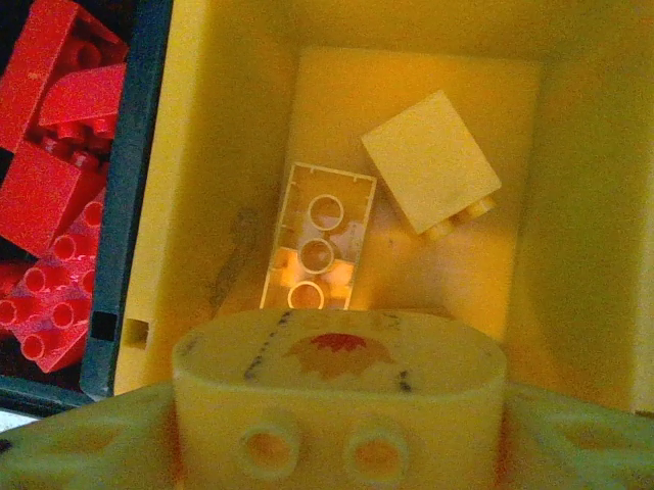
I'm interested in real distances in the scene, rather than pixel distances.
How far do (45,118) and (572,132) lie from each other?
0.617 feet

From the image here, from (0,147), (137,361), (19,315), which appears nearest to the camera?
(137,361)

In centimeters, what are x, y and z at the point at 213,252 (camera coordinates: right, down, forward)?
(-3.3, 0.1, 11.6)

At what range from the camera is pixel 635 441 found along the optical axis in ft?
0.206

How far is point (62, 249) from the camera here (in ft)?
0.448

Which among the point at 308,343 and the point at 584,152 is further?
the point at 584,152

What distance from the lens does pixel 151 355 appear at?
0.096 meters

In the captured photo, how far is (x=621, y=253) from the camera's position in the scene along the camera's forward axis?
0.289 feet

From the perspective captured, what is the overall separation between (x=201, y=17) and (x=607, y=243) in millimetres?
112

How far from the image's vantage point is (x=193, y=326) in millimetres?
111

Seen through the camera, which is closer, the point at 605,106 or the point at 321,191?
the point at 605,106

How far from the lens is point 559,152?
0.421 feet

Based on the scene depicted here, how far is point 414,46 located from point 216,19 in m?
0.087

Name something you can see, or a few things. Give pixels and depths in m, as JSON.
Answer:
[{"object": "yellow rectangular bin", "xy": [215, 153], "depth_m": 0.109}, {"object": "rounded yellow brick", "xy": [337, 388], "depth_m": 0.061}]

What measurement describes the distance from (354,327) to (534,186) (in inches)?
3.77

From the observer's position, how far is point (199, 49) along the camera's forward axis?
0.096m

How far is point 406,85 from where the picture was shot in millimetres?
163

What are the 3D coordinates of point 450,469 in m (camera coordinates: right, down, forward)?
(0.019, 0.035, 0.063)
